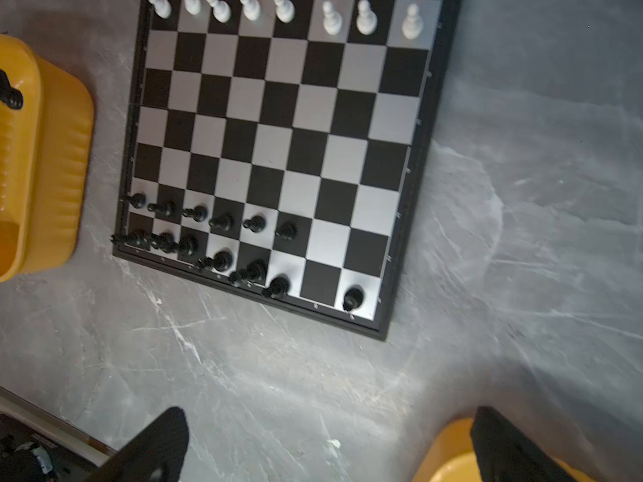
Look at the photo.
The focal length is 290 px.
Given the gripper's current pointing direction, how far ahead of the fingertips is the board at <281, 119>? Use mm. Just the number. 236
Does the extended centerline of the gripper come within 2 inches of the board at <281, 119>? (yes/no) no
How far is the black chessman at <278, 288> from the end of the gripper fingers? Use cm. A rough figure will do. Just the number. 18
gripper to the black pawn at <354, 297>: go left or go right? right
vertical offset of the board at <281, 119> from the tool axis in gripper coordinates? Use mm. 69 up
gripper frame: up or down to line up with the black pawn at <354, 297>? down
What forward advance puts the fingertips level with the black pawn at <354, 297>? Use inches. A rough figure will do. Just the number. 6
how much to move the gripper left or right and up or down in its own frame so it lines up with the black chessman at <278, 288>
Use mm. 44 to the left and 62 down
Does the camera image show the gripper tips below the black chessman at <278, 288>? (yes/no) yes
